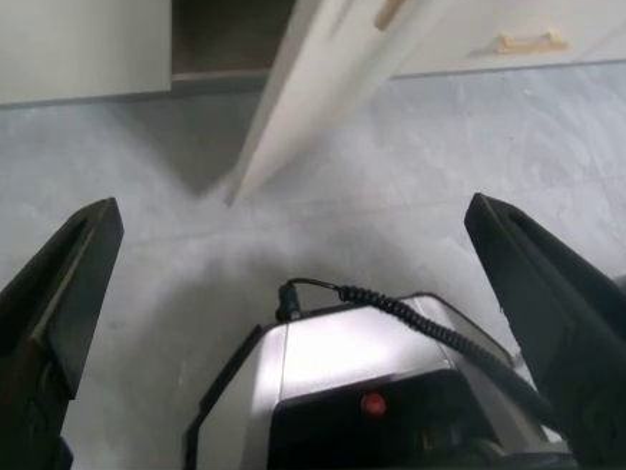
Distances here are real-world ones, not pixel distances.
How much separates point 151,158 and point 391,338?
0.525 m

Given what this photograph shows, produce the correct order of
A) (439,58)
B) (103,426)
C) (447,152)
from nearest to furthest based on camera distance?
(103,426), (439,58), (447,152)

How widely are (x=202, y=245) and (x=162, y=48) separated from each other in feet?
1.118

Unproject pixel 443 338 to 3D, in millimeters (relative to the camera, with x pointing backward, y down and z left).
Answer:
(-633, 136, -168)

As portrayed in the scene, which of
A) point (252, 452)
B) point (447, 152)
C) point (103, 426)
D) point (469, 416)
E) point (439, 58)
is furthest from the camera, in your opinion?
point (447, 152)

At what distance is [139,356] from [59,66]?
464 millimetres

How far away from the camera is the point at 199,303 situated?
797mm

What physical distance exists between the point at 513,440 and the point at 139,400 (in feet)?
1.796

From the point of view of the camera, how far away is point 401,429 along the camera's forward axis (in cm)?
57.0

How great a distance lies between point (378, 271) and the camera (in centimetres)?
91.1

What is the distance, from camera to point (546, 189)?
3.493 ft

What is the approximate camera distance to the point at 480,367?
2.080 ft

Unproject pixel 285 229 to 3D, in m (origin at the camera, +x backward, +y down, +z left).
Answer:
(-0.873, -0.010, 0.054)

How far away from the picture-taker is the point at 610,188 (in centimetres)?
111.5

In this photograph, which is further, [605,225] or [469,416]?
[605,225]

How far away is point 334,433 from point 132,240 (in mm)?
468

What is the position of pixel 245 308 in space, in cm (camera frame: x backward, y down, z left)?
(-82.0, 13.1, 12.2)

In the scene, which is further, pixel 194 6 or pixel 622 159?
pixel 622 159

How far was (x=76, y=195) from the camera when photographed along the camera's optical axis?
76.5 centimetres

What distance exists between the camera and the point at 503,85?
42.94 inches

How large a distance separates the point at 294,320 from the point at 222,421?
0.144 metres

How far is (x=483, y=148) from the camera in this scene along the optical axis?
1042 millimetres

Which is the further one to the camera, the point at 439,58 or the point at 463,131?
the point at 463,131
